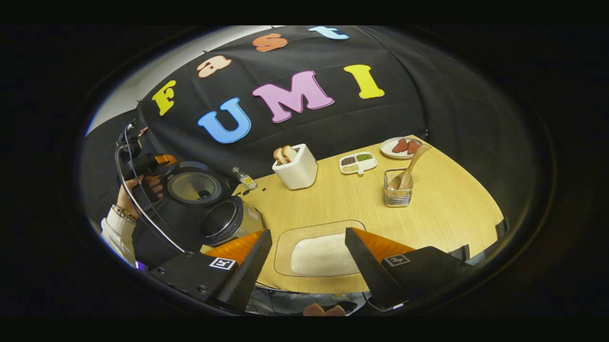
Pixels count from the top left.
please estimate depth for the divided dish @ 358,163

59.0 cm.

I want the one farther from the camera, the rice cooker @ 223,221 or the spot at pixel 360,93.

The spot at pixel 360,93.

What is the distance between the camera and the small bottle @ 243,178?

The small bottle @ 243,178 sits about 75.3 cm away.

